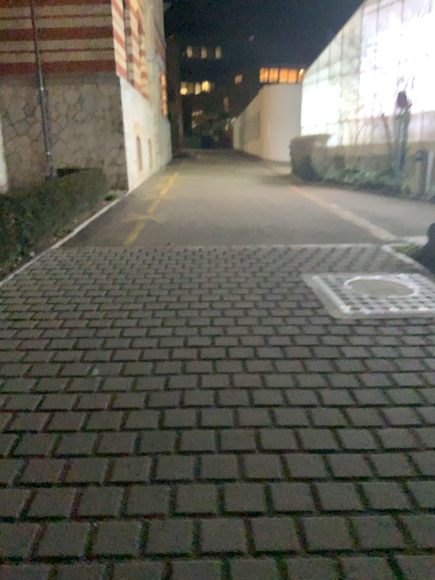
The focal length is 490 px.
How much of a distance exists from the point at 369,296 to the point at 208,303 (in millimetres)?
1504

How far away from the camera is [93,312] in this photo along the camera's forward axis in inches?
161

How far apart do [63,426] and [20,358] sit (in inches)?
37.8

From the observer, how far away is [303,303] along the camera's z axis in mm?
4344

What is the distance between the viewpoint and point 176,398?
9.14ft

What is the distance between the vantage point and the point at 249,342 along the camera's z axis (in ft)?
11.7

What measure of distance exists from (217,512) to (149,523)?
0.27 m

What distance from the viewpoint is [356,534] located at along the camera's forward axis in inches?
72.6

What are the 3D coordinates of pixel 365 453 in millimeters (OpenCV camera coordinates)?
(705, 806, 2312)

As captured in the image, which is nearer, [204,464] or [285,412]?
[204,464]

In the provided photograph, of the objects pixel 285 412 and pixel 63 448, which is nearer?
pixel 63 448

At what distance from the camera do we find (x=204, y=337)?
3.63 m

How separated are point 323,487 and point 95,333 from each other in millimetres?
2178

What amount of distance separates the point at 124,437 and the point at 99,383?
61 centimetres

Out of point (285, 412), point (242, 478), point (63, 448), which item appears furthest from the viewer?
point (285, 412)

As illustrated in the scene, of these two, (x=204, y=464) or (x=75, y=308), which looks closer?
(x=204, y=464)

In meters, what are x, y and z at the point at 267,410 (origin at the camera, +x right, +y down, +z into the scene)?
(0.28, 0.70, 2.68)

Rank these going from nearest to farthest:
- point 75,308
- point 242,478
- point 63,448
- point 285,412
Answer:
point 242,478
point 63,448
point 285,412
point 75,308

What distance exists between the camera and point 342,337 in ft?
11.9

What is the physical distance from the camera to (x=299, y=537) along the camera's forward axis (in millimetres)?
1829

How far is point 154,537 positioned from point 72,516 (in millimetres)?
350

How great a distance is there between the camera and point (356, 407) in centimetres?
270

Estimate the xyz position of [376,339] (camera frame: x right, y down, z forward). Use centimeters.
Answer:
(118, 42, 359)
